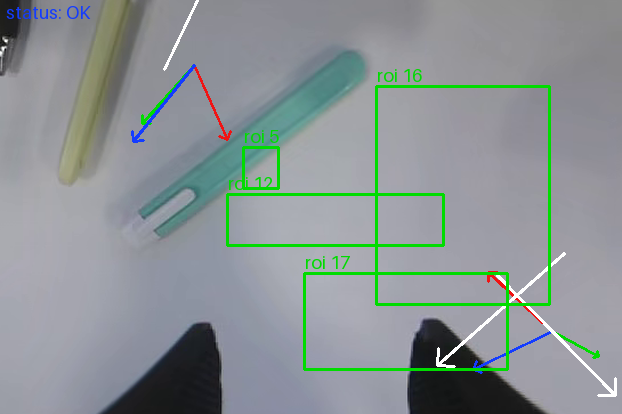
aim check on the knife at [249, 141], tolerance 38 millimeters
yes
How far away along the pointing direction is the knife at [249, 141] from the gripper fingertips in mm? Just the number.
136
